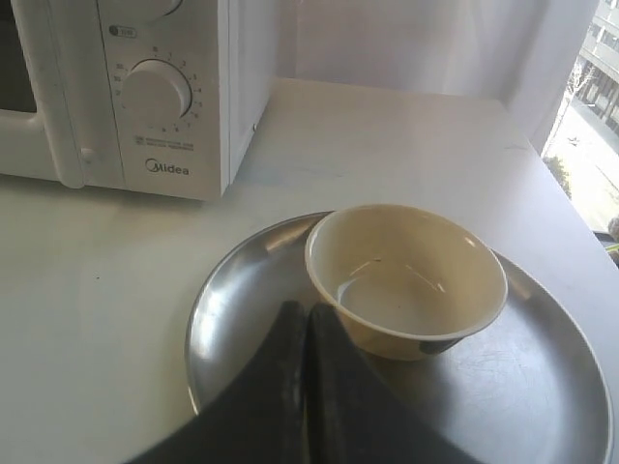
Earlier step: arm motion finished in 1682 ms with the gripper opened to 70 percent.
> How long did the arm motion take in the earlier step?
1682 ms
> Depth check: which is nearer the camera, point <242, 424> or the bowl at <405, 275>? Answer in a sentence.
The nearer to the camera, of point <242, 424> and the bowl at <405, 275>, is point <242, 424>.
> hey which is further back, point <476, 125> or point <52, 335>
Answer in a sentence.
Measured from the camera, the farther of point <476, 125> and point <52, 335> is point <476, 125>.
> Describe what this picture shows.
A cream-coloured bowl sits tilted on a round metal tray on a white surface, with a microwave behind it and dark gripper fingers in the foreground.
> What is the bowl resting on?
The bowl is resting on a round silver tray.
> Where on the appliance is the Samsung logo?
The logo says Midea, not Samsung.
